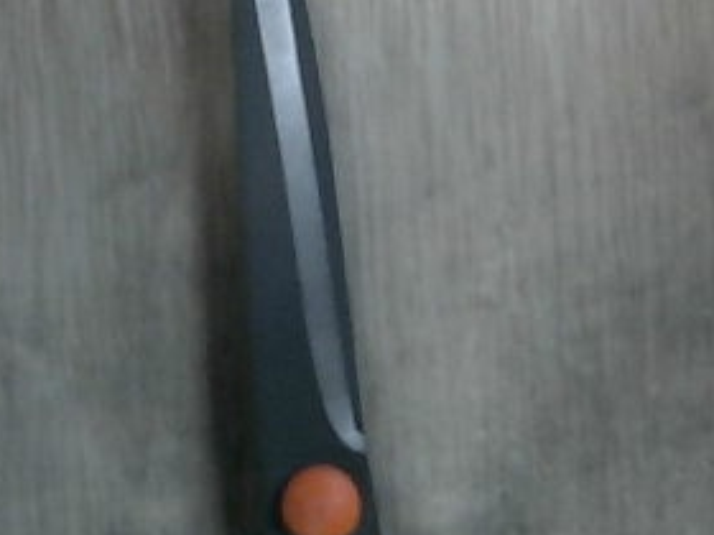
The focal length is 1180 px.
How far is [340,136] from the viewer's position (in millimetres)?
153

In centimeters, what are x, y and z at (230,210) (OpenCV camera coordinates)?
(-1.6, -0.7, 15.1)

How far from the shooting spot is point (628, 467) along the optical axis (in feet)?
0.529

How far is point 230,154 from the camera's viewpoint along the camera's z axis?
151mm

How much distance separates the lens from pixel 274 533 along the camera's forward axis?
0.474 feet

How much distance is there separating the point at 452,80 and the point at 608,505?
0.196 ft

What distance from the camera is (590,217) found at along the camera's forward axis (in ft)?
0.521

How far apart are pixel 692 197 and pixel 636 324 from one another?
0.018 meters

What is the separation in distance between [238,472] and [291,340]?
22 millimetres

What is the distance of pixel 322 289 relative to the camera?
142mm

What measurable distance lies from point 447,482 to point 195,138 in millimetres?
56

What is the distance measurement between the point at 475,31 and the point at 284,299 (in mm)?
44

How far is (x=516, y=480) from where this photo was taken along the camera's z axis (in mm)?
159

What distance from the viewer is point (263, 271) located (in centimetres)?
14.2

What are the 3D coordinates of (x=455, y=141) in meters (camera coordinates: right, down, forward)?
(0.013, -0.016, 0.156)

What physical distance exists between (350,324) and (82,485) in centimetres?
4.1

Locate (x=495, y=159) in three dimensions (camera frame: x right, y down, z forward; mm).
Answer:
(18, -14, 157)

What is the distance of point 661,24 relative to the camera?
159 millimetres
